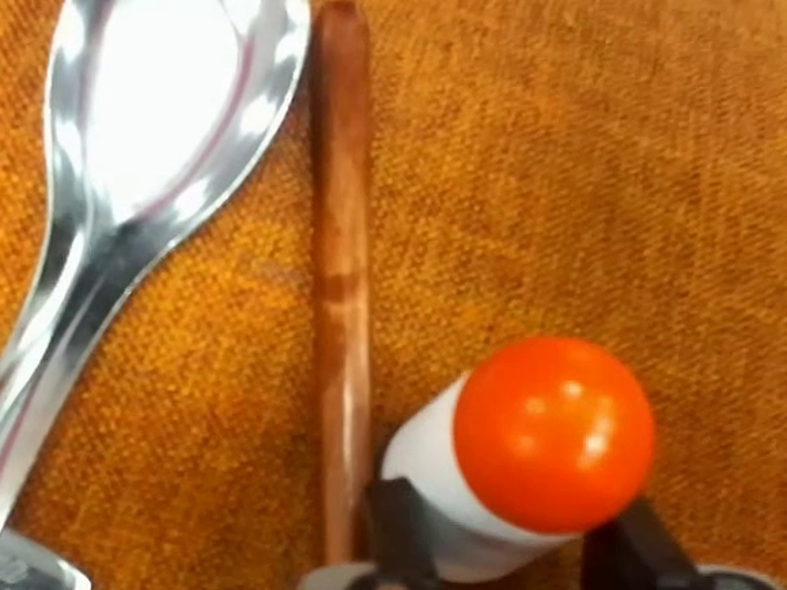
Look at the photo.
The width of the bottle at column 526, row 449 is 3.6 cm.
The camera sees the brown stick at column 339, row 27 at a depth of 20.2 cm.
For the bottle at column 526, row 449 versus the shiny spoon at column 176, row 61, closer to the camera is the bottle.
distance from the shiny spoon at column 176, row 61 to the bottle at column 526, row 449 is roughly 10.0 cm
